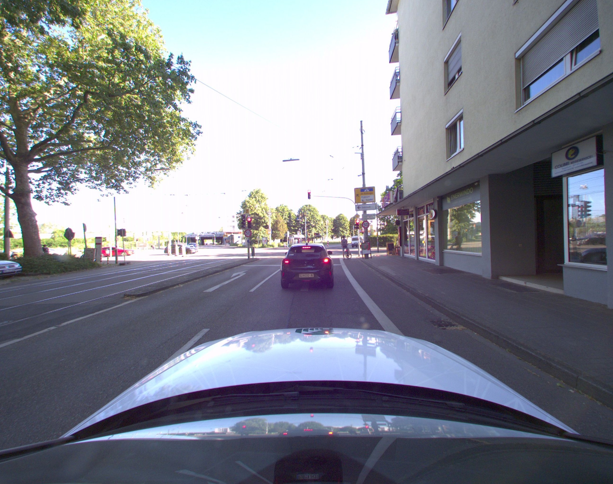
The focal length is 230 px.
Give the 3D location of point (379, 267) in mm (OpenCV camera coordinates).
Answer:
(3501, 1228, 10986)

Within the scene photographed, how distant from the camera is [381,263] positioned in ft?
42.3

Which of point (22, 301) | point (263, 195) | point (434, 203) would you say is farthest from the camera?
point (263, 195)

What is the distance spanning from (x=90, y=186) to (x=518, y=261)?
108 ft

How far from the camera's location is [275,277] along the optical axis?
9.63 metres

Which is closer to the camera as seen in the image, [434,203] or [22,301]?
[22,301]

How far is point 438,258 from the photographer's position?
34.7 feet

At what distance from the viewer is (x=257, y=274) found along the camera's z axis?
10762 mm

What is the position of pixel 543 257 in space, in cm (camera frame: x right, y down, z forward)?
(732, 48, 696)

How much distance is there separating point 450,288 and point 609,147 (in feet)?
12.6

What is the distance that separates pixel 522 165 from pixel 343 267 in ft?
27.1

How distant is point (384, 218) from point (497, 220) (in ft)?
113

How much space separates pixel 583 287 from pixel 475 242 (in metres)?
4.70

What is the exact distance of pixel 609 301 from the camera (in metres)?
3.88

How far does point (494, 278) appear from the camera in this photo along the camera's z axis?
6887mm

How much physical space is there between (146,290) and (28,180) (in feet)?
53.4

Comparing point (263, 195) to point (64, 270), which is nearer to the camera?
point (64, 270)

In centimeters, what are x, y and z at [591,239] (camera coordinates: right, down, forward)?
(538, -5, 422)

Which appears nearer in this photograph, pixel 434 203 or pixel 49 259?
pixel 434 203

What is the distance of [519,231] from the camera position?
22.4ft

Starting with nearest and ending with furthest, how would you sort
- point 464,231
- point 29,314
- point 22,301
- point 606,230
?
1. point 606,230
2. point 29,314
3. point 22,301
4. point 464,231

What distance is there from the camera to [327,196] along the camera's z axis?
821 inches

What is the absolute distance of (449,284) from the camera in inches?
258
